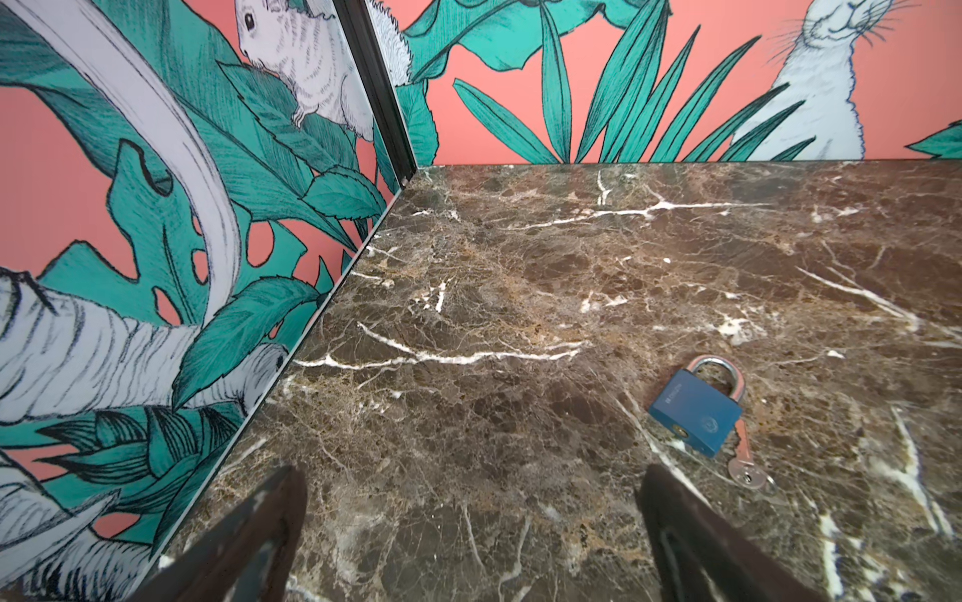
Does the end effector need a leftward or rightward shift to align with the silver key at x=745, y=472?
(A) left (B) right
(B)

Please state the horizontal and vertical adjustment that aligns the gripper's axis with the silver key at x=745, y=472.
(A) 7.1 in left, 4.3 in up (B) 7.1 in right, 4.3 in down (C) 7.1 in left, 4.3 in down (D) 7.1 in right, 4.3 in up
(B)

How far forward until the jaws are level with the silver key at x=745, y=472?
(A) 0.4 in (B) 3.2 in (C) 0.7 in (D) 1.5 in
(B)

